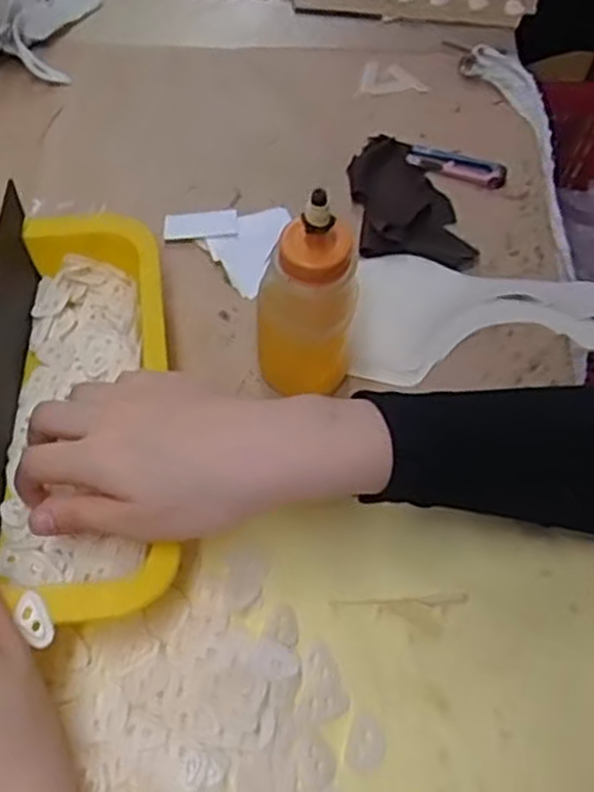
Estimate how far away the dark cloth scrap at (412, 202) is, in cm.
54.3
